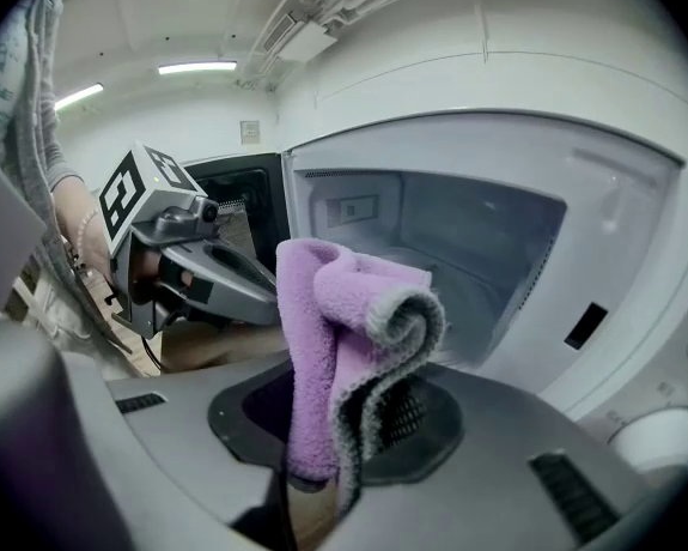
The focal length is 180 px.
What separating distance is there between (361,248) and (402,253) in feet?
0.317

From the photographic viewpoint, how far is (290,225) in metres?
0.282

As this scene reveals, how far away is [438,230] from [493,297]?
0.570ft

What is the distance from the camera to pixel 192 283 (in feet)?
0.337

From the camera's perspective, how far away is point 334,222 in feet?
1.131

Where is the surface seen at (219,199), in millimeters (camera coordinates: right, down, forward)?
(-179, -107, 216)

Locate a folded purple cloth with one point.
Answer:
(342, 304)

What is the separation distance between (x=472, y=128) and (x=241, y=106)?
16.444 feet

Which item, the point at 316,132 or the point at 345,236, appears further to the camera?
the point at 316,132

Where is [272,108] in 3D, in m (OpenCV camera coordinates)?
(-1.688, -3.876, 3.076)

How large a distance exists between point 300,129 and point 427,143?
392.4 cm

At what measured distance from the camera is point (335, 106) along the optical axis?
80.04 inches

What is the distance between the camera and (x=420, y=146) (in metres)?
0.082

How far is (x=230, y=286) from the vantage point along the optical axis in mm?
110

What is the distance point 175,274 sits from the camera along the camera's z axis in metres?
0.103

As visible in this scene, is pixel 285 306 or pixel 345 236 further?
pixel 345 236

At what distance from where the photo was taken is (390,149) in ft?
0.321

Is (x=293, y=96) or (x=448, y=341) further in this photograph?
(x=293, y=96)
